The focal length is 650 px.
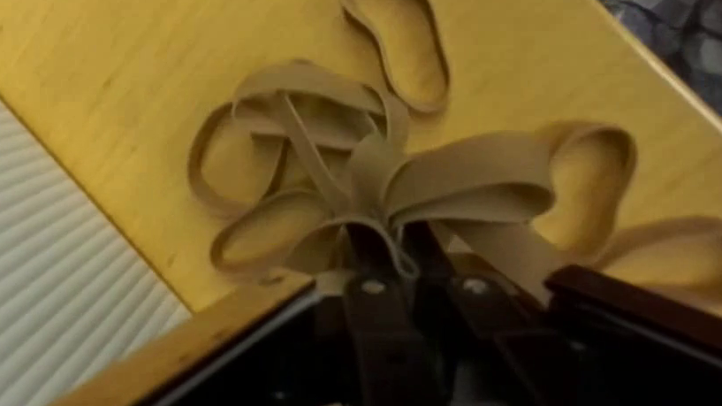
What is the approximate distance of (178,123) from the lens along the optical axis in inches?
9.69

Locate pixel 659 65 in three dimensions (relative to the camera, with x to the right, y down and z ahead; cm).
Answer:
(9.4, -4.4, 21.9)

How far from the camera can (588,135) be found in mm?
225

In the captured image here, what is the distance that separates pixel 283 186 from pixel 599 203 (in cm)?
11.1

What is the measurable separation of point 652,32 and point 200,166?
256 millimetres

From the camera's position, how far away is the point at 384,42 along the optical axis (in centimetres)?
22.7

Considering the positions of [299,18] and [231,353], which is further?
[299,18]

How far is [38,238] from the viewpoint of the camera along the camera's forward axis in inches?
8.61

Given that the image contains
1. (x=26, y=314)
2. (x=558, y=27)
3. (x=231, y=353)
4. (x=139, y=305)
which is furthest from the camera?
(x=139, y=305)

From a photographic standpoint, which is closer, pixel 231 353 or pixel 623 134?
pixel 231 353

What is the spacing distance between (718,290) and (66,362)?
0.707 feet

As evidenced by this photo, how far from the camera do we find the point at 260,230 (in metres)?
0.254

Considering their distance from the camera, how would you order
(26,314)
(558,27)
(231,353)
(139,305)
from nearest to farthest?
1. (231,353)
2. (26,314)
3. (558,27)
4. (139,305)

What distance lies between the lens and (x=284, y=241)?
0.254 m

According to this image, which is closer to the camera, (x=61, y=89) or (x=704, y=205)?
(x=704, y=205)

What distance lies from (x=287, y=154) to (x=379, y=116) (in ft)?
0.139

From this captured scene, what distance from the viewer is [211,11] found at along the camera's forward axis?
23.3 centimetres

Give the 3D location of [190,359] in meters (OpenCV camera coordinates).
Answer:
(-0.026, 0.024, 0.098)

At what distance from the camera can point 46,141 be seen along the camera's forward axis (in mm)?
257

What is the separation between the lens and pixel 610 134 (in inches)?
8.82

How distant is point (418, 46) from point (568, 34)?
0.047m

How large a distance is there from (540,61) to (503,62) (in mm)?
12

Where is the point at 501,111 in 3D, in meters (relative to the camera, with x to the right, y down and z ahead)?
(0.047, -0.031, 0.228)
